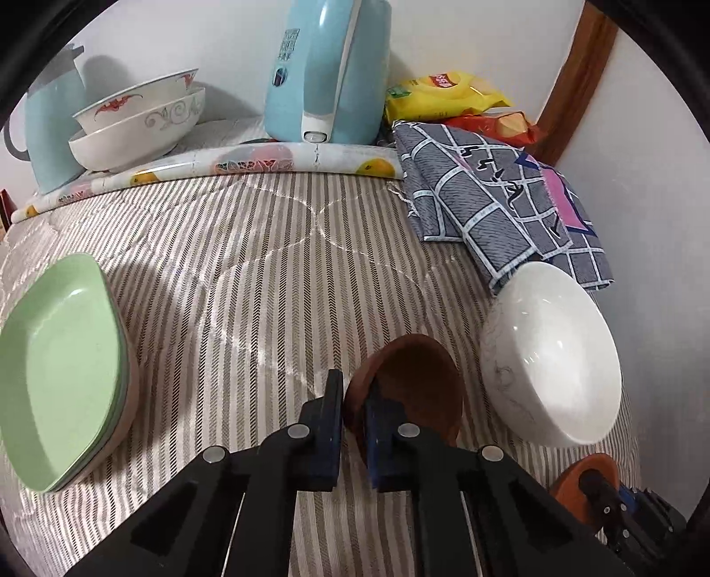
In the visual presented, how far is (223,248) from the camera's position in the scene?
0.602 feet

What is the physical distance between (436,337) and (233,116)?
431 millimetres

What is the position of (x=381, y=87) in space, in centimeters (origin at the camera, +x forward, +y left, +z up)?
(23.2, -3.4, 25.2)

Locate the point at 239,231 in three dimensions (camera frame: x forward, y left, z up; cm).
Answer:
(19.5, 8.7, 6.1)

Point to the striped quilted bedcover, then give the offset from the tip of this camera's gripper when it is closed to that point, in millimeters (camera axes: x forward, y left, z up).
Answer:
(249, 249), offset (56, 74, 79)

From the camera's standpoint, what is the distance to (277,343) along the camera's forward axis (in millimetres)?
155

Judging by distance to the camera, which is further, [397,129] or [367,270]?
[397,129]

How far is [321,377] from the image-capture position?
14.9cm

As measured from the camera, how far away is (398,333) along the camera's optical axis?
6.78 inches

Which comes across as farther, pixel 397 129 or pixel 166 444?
pixel 397 129

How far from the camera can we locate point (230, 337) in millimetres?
151

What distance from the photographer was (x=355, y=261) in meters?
0.198

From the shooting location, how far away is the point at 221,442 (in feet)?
0.392

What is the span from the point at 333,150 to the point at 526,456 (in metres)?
0.303

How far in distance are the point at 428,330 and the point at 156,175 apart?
29.3 centimetres

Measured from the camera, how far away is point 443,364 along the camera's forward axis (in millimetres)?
128

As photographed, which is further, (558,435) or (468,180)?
(468,180)

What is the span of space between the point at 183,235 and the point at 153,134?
0.141 m
